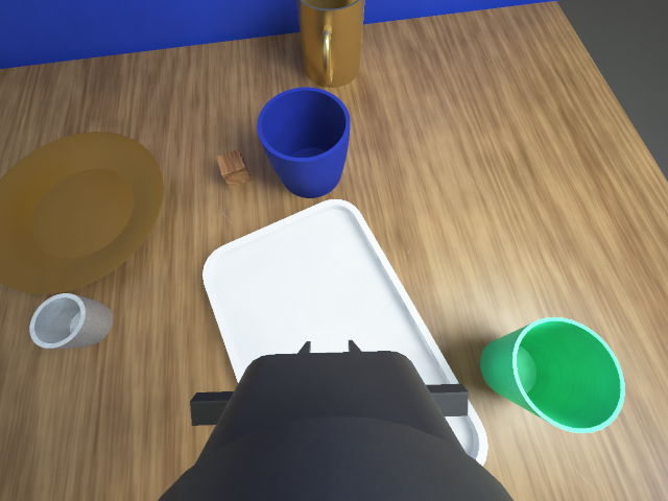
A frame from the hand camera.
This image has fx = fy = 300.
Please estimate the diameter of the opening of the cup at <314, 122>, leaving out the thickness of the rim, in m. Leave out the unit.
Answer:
0.090
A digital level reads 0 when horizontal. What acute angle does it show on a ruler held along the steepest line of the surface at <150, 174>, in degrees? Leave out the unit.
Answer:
21
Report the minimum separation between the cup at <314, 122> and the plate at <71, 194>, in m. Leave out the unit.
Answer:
0.140
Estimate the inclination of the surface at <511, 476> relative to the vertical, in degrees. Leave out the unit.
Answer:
90
